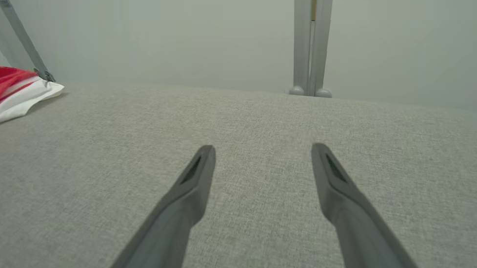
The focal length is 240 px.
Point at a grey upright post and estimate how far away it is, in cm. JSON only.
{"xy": [311, 26], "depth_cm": 51.9}
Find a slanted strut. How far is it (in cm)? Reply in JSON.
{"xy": [5, 21], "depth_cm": 75.2}
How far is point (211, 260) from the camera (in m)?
0.142
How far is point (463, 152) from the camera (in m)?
0.202
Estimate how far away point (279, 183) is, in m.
0.185
